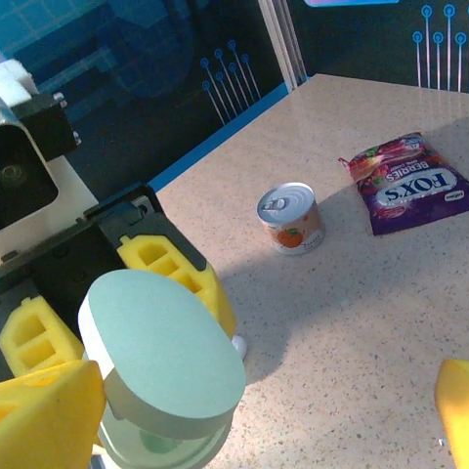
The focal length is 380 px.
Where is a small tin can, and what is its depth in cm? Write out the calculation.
Position in the image: (288, 217)
Opposite edges: (279, 185), (302, 253)
Size in pixels = sqrt((302 - 279)**2 + (253 - 185)**2) = 72 px
Physical size ~ 9.4 cm
Distance = focal length * physical size / size in pixels = 380 * 9.4 / 72 = 49.6 cm
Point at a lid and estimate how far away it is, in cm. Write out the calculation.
Position in the image: (159, 347)
Opposite edges: (102, 277), (211, 433)
Size in pixels = sqrt((211 - 102)**2 + (433 - 277)**2) = 190 px
Physical size ~ 5.5 cm
Distance = focal length * physical size / size in pixels = 380 * 5.5 / 190 = 11.0 cm
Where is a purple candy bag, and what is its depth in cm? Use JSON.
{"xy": [414, 184], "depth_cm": 46.5}
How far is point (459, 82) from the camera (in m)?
0.613
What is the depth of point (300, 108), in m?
0.771
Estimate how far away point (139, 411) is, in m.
0.093
